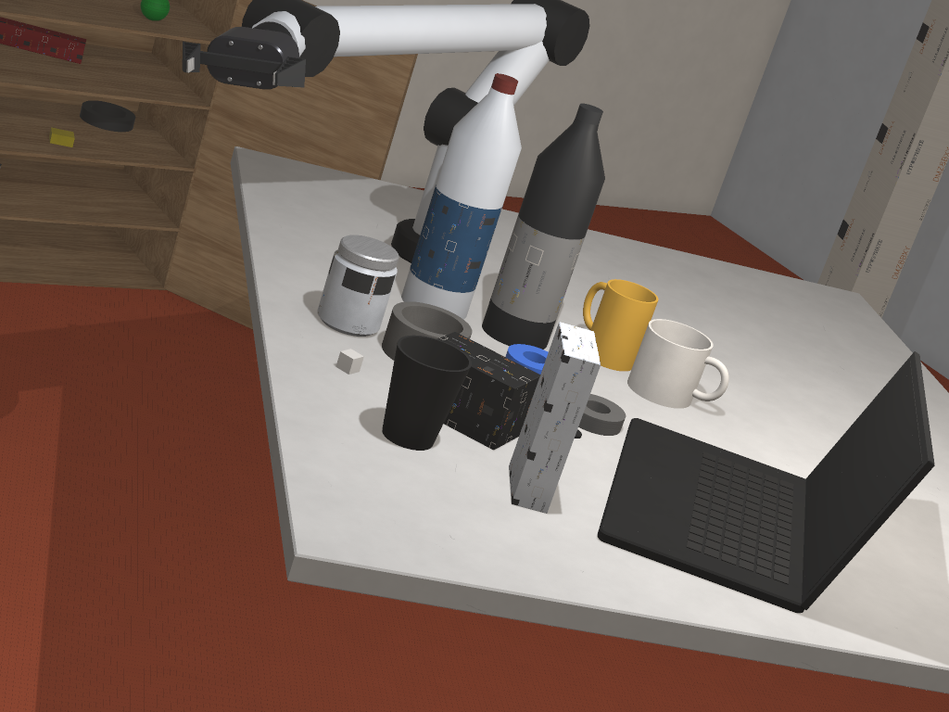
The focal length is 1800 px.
1. Check whether the distance from the camera to the bottle at column 548, row 235 exceeds 4.9 m. (Y/N)
N.
2. How far away does the mug at column 674, row 365 sit from the point where this was shot? Use m. Tell me briefly.
2.22 m.
3. Judging from the image, how far is the mug at column 674, row 365 from the block at column 349, row 362? Use m. Tell me briefly.
approx 0.43 m
